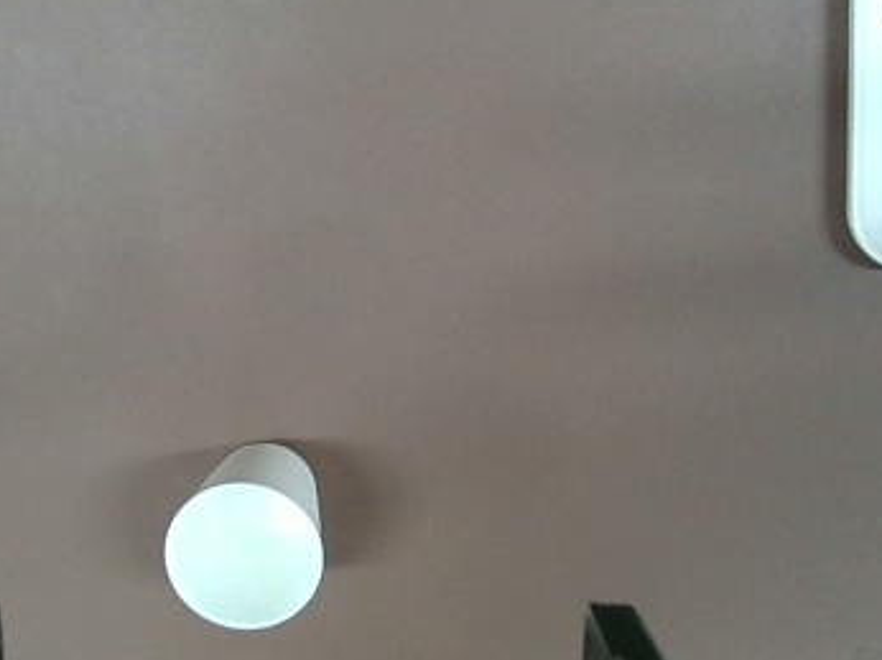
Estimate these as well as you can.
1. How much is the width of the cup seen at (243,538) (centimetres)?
7.5
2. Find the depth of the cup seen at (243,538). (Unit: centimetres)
47.2
